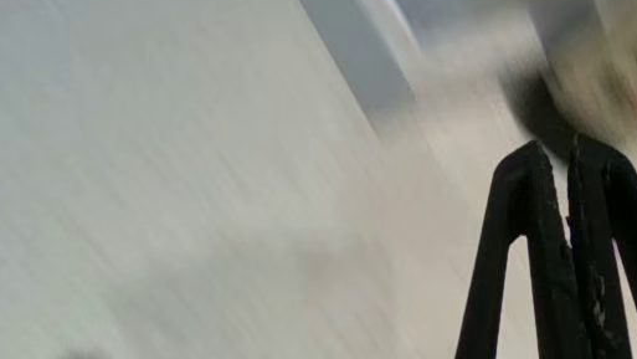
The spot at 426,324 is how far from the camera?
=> Seen from the camera, the spot at 426,324 lies at a depth of 0.377 meters.
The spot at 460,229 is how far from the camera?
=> Seen from the camera, the spot at 460,229 lies at a depth of 0.415 meters.
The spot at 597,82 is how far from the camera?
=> Seen from the camera, the spot at 597,82 lies at a depth of 0.408 meters.
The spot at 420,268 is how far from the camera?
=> Seen from the camera, the spot at 420,268 lies at a depth of 0.394 meters.
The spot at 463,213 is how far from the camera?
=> Seen from the camera, the spot at 463,213 lies at a depth of 0.421 meters.
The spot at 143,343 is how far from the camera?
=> Seen from the camera, the spot at 143,343 lies at a depth of 0.332 meters.
